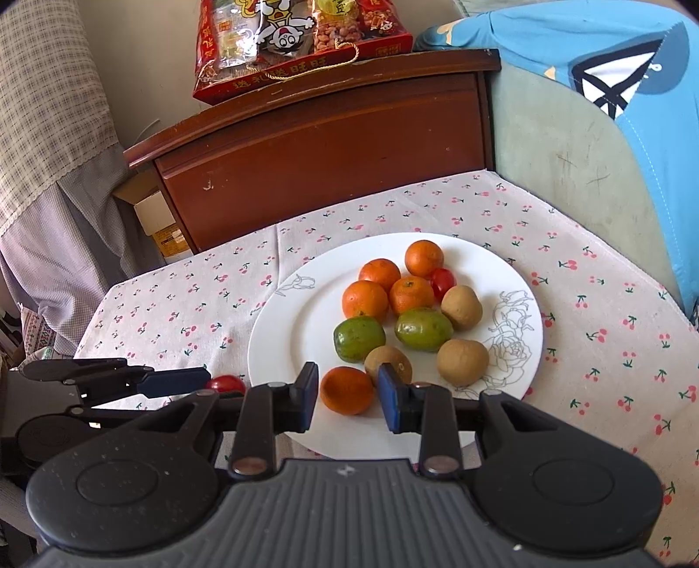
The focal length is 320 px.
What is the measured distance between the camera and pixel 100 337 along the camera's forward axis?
1.025ft

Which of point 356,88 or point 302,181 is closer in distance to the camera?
point 356,88

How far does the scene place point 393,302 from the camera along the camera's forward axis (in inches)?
8.55

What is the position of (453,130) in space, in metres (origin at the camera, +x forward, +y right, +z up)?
(0.362, 0.138, 0.207)

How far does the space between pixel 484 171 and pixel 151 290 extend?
45.8cm

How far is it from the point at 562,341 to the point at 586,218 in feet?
0.488

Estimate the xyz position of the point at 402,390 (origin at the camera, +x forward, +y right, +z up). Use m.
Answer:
(0.101, 0.018, -0.031)

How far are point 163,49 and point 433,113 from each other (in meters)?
0.680

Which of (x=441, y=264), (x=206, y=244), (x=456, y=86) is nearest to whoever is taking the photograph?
(x=441, y=264)

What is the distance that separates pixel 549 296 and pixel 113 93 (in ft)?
3.172

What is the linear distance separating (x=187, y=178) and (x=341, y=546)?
431 mm

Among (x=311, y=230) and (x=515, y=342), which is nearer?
(x=515, y=342)

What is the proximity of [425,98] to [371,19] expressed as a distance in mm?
225

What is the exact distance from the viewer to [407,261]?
244 millimetres

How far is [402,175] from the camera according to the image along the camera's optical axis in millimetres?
396

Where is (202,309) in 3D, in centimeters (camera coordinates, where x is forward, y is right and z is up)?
(30.1, -14.1, -1.6)

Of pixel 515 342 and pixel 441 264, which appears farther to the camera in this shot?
pixel 441 264

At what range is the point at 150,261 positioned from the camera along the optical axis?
0.566 m

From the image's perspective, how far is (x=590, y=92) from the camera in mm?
168

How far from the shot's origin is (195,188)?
380mm

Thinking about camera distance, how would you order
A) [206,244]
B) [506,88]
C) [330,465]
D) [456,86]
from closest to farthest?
1. [330,465]
2. [506,88]
3. [456,86]
4. [206,244]

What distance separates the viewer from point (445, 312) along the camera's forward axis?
199mm

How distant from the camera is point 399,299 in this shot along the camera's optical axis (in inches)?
8.36
